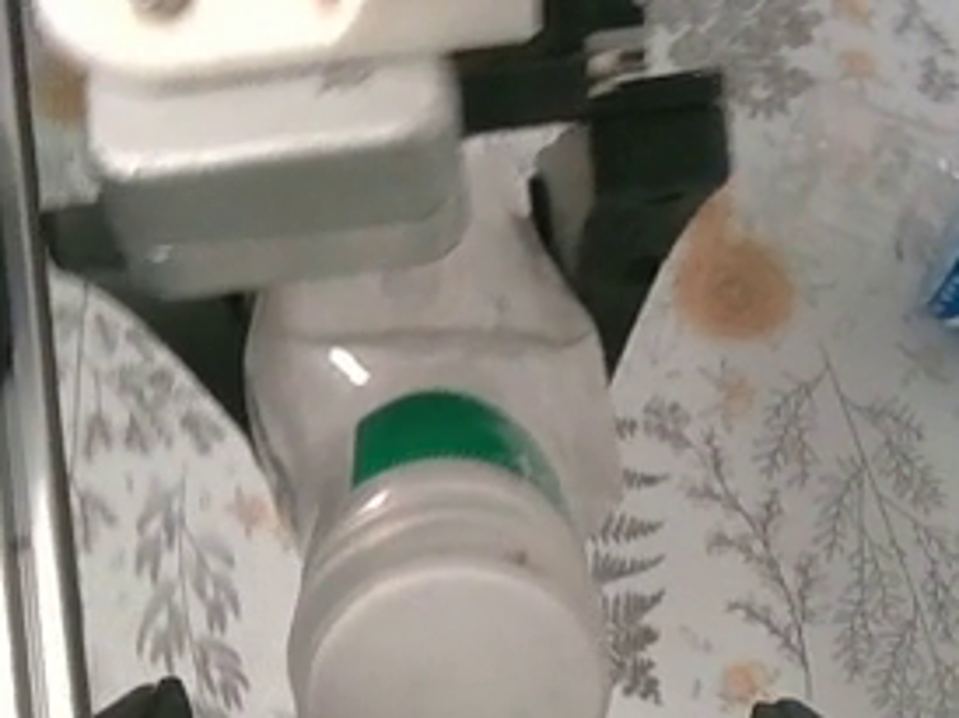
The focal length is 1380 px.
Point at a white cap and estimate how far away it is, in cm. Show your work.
Pixel: (449, 642)
Edge pixels: (292, 644), (607, 644)
Apparent size = 607 - 292 = 315 px
True size ~ 3.9 cm
Distance = focal length * true size / apparent size = 1380 * 3.9 / 315 = 17.1 cm
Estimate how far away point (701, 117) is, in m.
0.207
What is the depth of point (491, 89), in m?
0.157
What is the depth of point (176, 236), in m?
0.160
